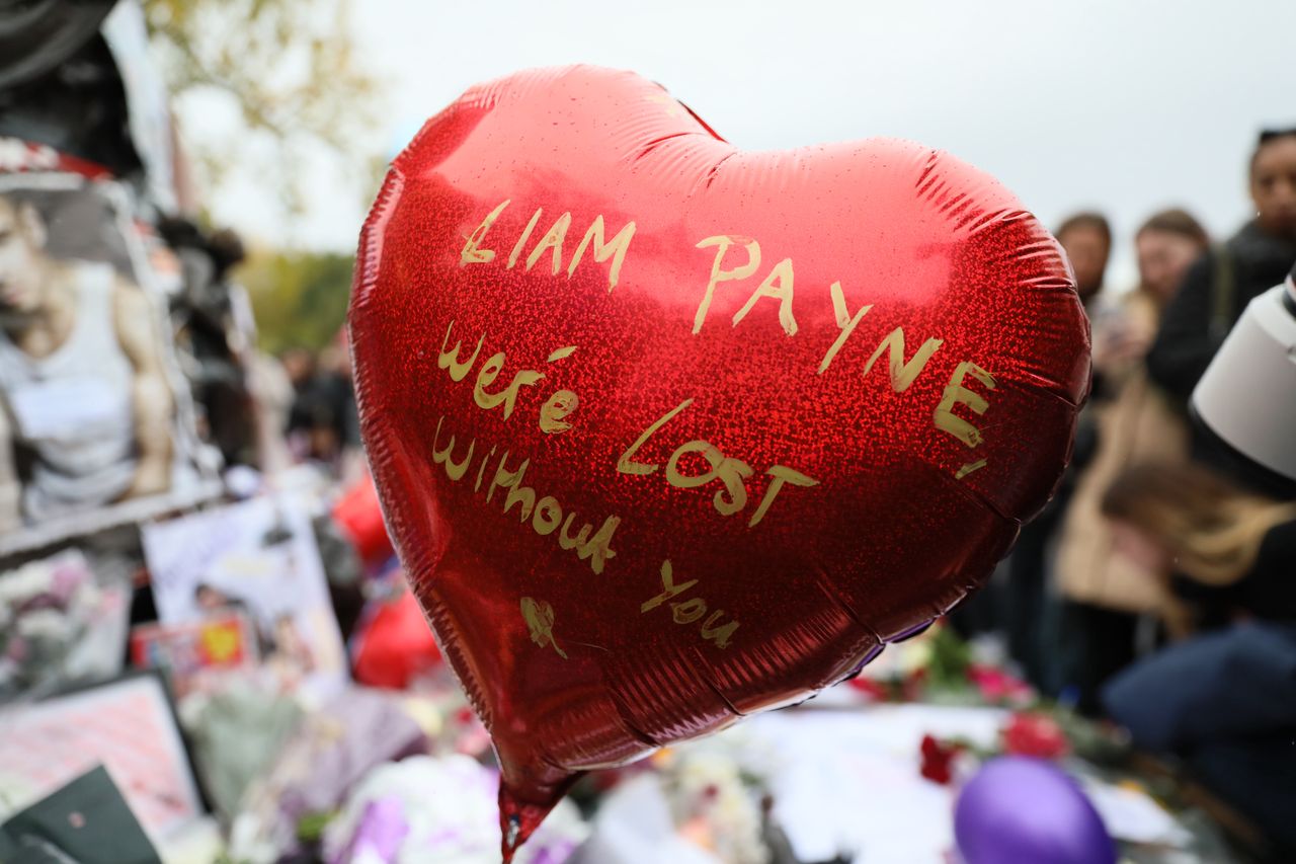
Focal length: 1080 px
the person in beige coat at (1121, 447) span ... 1.5 m
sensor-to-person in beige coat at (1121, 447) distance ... 3.1 m
